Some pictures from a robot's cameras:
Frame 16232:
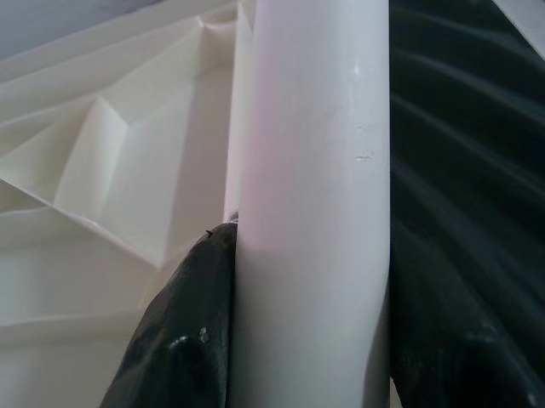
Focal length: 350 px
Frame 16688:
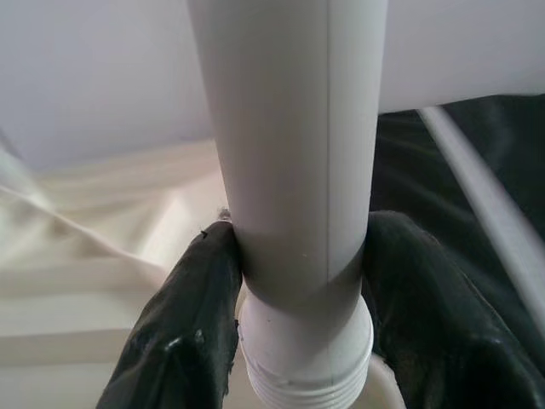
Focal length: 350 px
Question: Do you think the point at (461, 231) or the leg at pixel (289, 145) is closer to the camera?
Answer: the leg at pixel (289, 145)

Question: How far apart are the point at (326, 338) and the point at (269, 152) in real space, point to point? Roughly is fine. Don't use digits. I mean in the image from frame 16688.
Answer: two inches

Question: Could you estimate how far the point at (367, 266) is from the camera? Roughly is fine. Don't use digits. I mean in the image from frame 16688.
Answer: three inches

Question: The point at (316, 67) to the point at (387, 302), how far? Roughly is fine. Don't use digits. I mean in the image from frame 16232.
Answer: two inches

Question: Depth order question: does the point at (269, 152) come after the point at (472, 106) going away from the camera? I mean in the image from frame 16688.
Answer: no

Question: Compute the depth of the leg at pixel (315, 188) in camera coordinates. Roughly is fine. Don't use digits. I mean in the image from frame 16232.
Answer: three inches

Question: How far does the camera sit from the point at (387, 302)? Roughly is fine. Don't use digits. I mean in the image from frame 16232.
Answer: three inches

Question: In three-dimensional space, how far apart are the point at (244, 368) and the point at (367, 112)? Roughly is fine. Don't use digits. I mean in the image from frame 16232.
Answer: two inches

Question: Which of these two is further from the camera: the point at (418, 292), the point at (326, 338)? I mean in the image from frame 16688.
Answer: the point at (326, 338)

